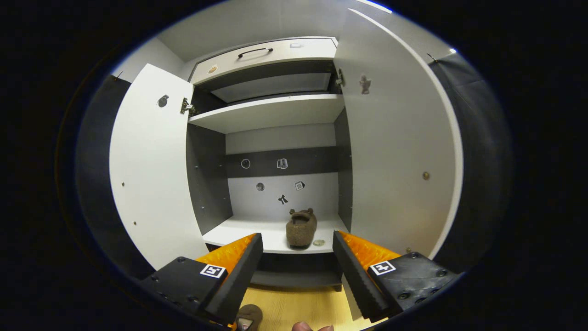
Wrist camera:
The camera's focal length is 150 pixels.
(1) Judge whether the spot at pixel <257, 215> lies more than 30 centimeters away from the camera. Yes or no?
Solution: Yes.
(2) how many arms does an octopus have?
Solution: eight arms
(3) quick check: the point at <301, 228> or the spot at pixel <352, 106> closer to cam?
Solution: The spot at pixel <352, 106>.
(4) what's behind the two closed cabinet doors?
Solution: the doors are actually open, so you can see the shelves inside.
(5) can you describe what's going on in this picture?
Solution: a gripper with two orange-tipped fingers is facing an open white cabinet. a brown, rounded object with small ear-like bumps sits on the lower shelf, and there's a drawer with a dark handle at the top. both cabinet doors are swung open.
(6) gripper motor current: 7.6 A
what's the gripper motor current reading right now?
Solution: the gripper motor current is 7.6 A.
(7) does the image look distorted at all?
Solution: yeah, it's a fisheye-style view with strong curving and black around the edges.
